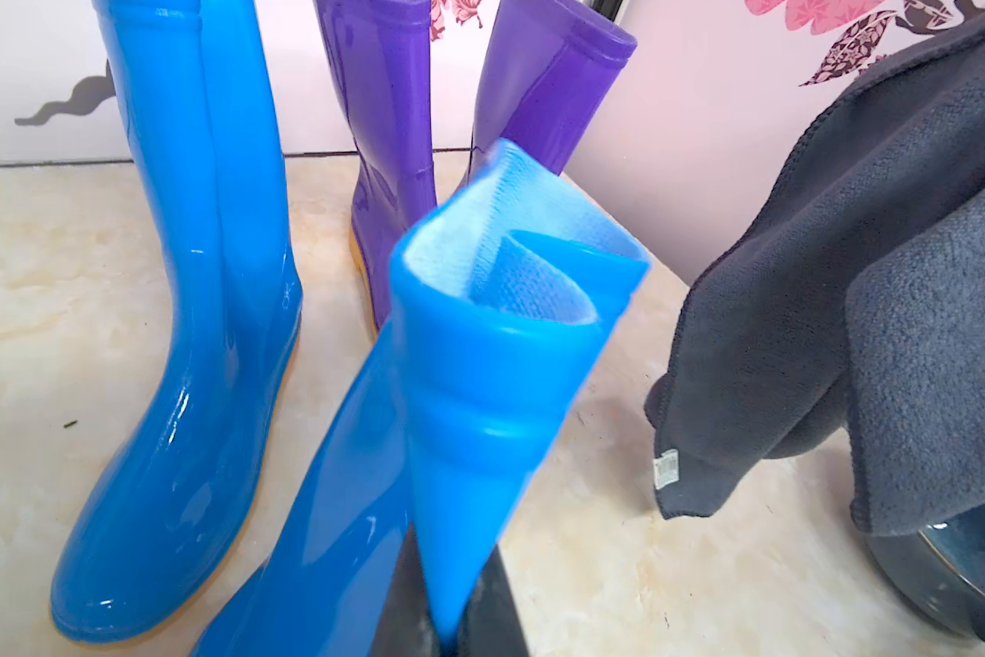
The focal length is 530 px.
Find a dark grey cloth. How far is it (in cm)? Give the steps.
Pixel: (946, 292)
Endpoints: (915, 47), (915, 528)
Size in pixels = 528 − 47 = 481 px
Real size ≈ 17.5 cm
Depth = focal length × real size / size in pixels = 530 × 17.5 / 481 = 19.3 cm
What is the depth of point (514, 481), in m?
0.07
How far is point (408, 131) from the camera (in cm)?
38.6
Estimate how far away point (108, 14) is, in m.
0.23
